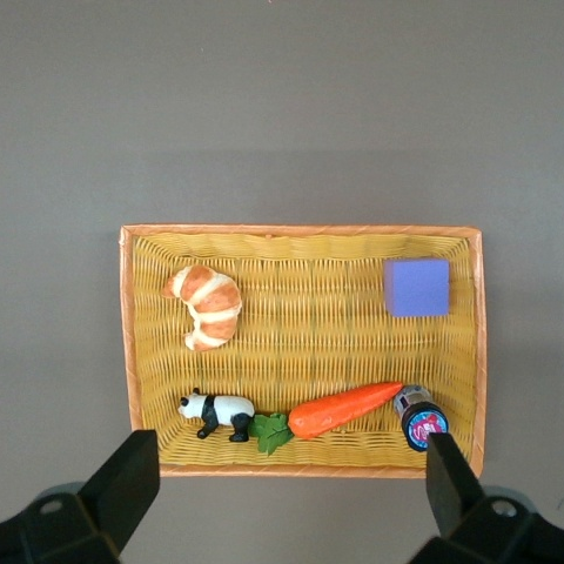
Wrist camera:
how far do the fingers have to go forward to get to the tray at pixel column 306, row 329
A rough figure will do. 39 centimetres
